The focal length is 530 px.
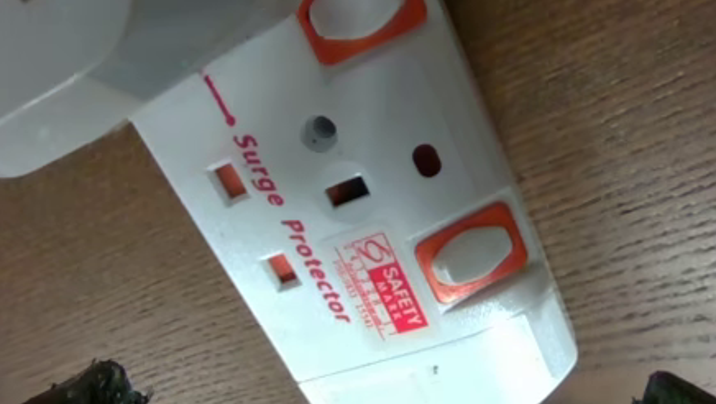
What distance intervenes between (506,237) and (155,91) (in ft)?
0.235

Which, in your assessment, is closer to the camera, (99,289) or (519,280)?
(519,280)

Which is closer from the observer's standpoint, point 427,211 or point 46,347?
point 427,211

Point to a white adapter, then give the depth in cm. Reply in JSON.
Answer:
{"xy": [64, 18], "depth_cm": 6.7}

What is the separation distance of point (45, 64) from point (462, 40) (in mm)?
80

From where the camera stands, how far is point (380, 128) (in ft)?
0.332

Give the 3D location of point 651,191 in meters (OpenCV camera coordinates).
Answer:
(0.070, -0.003, 0.122)

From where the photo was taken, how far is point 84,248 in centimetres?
16.0

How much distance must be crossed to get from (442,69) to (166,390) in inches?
5.51

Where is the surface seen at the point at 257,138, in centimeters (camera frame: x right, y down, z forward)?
(-1.9, -1.2, 10.5)

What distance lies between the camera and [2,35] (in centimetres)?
7.0

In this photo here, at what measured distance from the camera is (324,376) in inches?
5.00

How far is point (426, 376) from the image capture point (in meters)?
0.121

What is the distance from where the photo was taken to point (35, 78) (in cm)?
7.1

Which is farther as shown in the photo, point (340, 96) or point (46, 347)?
point (46, 347)

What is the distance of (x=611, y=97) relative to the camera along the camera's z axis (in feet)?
0.379

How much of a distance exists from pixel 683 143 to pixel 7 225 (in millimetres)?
184

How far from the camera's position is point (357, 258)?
0.369 feet
